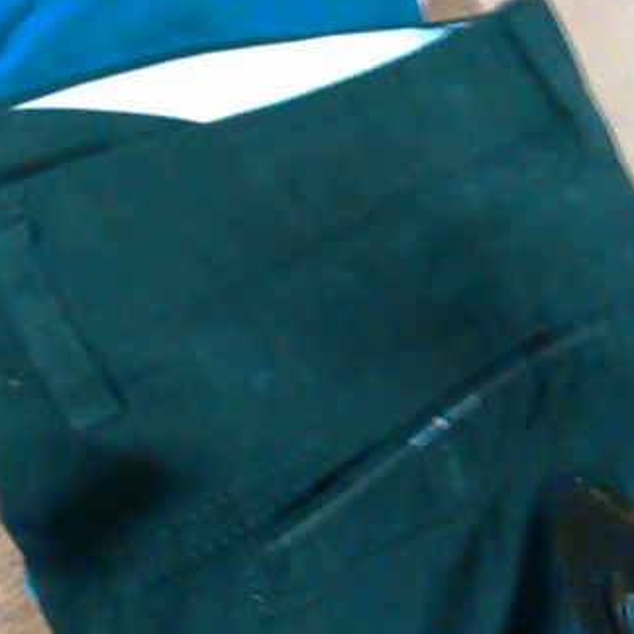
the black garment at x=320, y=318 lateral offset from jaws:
Right 1.3 centimetres
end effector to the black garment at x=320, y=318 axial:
7.1 centimetres
